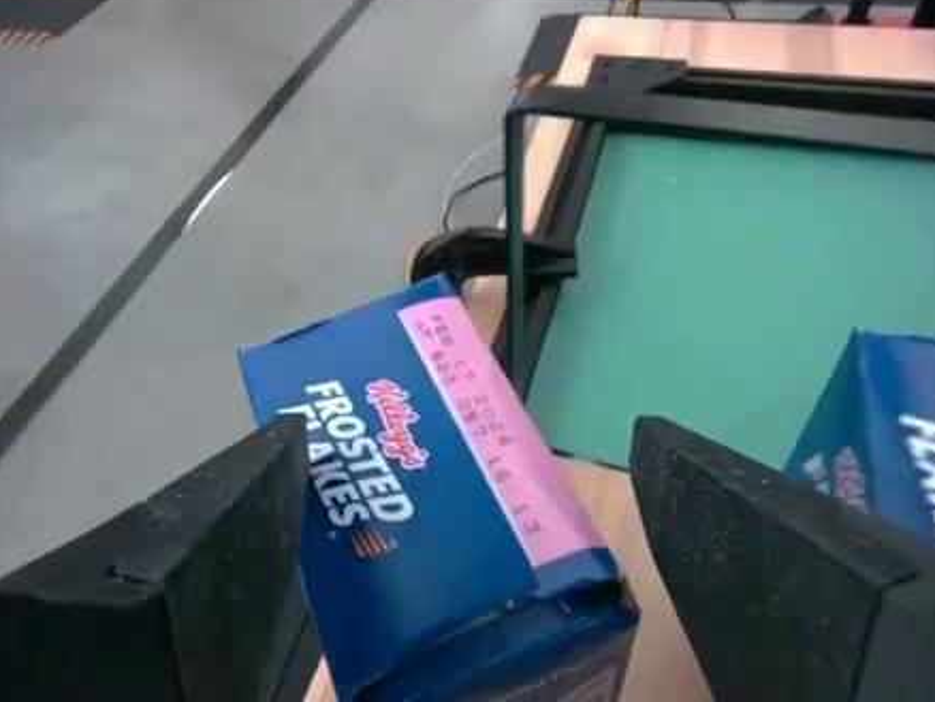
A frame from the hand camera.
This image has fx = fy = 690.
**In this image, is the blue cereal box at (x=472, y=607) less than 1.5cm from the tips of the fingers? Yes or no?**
No.

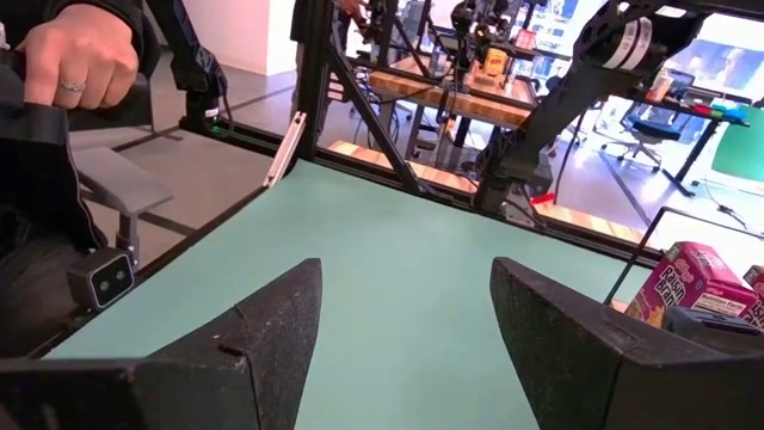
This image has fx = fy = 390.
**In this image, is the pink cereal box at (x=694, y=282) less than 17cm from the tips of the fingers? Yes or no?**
No.

